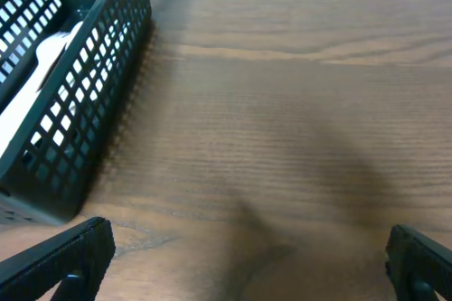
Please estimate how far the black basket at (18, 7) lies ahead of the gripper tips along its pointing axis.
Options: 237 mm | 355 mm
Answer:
237 mm
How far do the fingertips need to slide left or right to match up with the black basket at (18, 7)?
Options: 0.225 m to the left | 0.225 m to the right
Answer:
0.225 m to the left
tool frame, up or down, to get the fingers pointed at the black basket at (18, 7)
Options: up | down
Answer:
up
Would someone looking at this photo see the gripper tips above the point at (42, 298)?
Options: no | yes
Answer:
yes
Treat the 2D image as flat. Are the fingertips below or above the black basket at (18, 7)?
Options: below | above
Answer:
below
